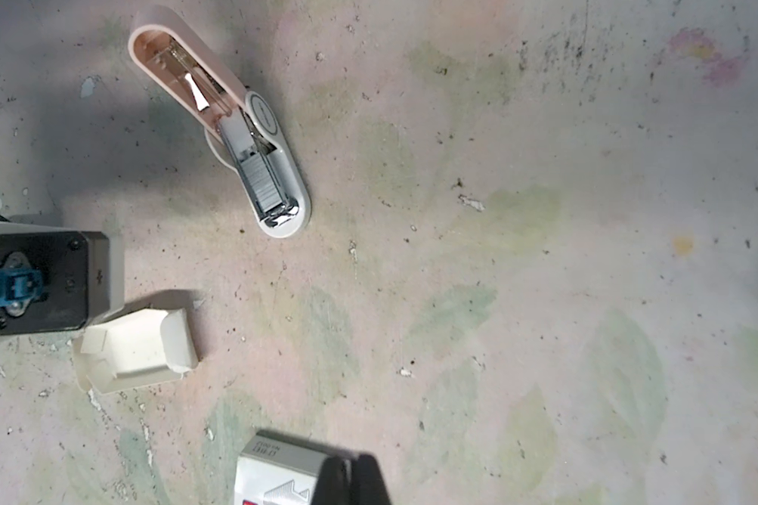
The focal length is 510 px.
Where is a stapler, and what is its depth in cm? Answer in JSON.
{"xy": [225, 125], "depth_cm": 24.7}
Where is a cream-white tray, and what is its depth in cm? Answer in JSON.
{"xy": [140, 348], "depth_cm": 28.2}
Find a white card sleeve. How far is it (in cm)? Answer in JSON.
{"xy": [272, 488], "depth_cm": 23.6}
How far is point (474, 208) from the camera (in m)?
0.227
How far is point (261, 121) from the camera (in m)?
0.243
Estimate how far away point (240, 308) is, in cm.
26.3
